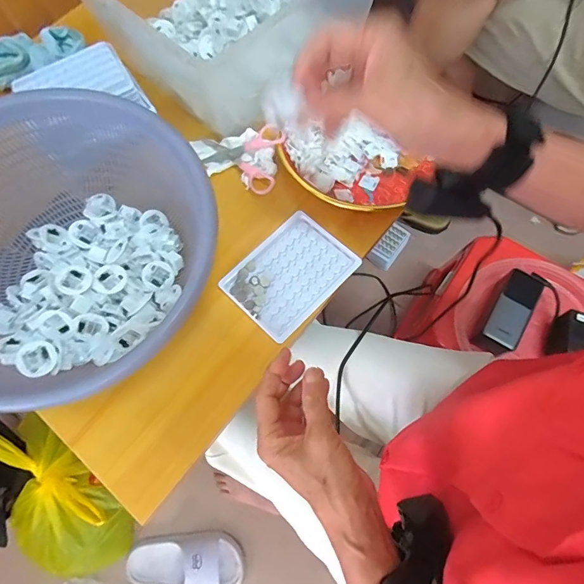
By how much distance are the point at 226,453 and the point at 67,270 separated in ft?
0.934

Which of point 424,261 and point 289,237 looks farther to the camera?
point 424,261

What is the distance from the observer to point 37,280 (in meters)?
0.414

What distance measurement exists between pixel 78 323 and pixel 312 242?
9.99 inches

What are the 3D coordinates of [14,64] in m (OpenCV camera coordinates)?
(-0.363, -0.297, 0.523)

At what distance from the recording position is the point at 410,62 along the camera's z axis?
0.856ft

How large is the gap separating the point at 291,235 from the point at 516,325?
0.378 meters

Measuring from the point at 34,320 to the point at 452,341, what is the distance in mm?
569

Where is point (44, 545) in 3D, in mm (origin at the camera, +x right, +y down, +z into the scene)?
(-425, 433, 686)

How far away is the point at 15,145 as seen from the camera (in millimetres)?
405

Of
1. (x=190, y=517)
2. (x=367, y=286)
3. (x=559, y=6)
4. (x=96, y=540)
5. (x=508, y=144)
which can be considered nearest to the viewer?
(x=508, y=144)

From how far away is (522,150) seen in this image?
281 mm

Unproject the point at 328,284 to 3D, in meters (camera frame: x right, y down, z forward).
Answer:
(0.040, -0.008, 0.438)

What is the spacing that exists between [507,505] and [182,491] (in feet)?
2.471

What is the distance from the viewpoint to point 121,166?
446 millimetres

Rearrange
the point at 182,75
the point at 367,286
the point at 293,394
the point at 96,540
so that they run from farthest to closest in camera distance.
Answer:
1. the point at 367,286
2. the point at 96,540
3. the point at 182,75
4. the point at 293,394

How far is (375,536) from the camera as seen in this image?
0.893 ft

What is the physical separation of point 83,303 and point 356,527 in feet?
1.031

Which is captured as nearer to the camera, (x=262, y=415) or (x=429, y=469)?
(x=262, y=415)

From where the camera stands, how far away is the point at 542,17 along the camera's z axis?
65.3cm

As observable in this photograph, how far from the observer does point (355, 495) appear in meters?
0.272

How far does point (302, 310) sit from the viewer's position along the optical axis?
1.398ft

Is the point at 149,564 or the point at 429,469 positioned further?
the point at 149,564
